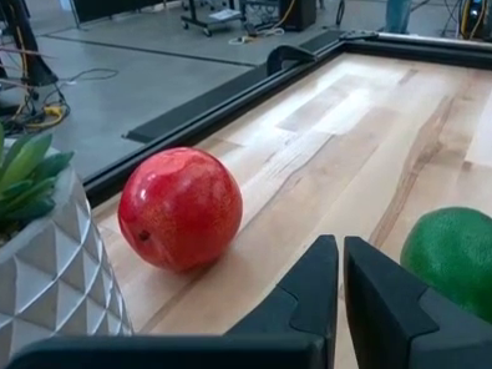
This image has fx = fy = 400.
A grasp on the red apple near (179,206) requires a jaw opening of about 8.1 cm.
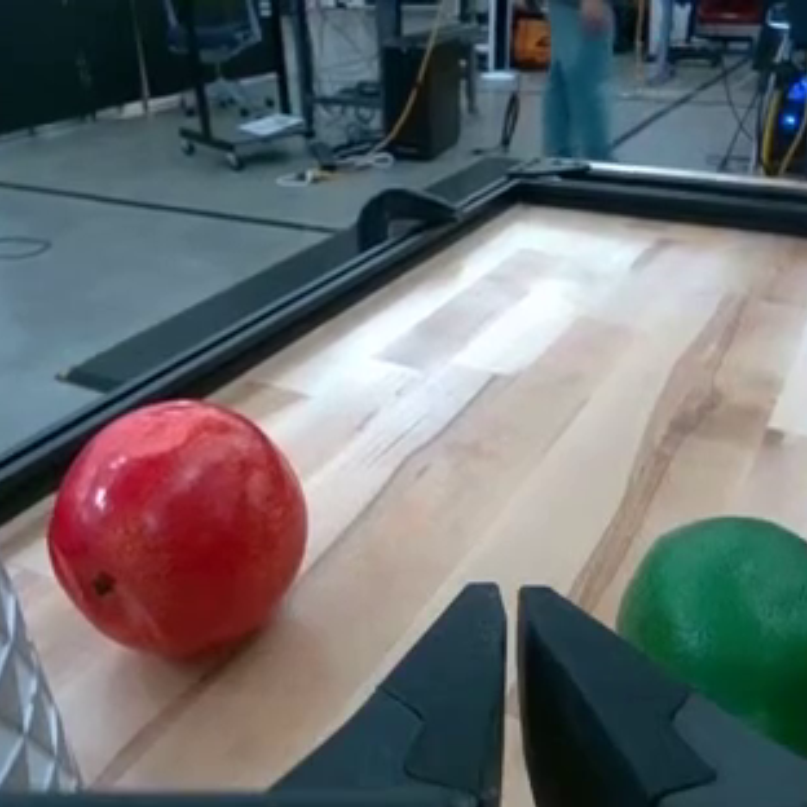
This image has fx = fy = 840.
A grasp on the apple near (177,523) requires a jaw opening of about 7.8 cm.
